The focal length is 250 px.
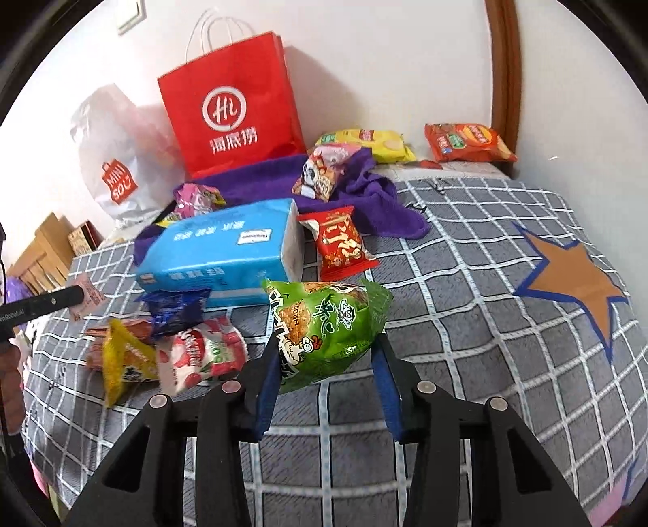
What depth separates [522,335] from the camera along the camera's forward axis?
13.9cm

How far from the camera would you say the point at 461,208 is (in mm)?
271

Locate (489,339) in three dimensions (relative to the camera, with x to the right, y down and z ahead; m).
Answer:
(0.113, 0.045, 0.146)

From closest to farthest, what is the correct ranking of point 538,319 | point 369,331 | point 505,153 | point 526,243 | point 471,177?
point 369,331 → point 538,319 → point 526,243 → point 471,177 → point 505,153

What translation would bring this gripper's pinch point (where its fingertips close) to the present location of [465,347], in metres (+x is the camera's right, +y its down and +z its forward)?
(0.093, 0.013, 0.019)

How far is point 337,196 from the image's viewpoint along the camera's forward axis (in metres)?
0.314

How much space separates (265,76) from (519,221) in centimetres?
42.6

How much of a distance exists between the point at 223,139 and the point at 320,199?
0.776 feet

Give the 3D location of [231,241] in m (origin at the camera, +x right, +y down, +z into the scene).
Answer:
(-0.077, -0.027, 0.185)

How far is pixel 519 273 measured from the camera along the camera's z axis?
0.182m

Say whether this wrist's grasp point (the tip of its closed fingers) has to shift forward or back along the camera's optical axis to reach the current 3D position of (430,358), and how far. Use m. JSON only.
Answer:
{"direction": "forward", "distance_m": 0.020}

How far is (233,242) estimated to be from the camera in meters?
0.184

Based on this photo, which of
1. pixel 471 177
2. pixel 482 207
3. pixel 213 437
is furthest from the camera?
pixel 471 177

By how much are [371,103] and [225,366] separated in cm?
52.6

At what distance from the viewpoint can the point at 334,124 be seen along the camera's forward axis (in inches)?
18.06

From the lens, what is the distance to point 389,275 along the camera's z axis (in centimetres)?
21.4

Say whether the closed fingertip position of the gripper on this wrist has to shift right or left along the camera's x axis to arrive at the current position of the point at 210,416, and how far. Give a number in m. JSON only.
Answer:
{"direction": "left", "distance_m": 0.037}

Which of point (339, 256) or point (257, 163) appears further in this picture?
point (257, 163)

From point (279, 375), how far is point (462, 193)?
32.5cm

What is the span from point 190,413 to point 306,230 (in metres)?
0.214

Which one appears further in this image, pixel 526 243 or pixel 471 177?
pixel 471 177

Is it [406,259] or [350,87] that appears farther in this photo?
[350,87]

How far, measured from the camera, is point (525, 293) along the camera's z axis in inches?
6.49

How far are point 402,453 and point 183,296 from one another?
17.7cm

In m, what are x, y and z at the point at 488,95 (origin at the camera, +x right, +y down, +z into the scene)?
(0.372, -0.423, 0.376)

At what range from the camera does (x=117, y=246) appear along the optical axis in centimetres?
33.3

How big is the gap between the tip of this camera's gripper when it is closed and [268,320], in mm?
86
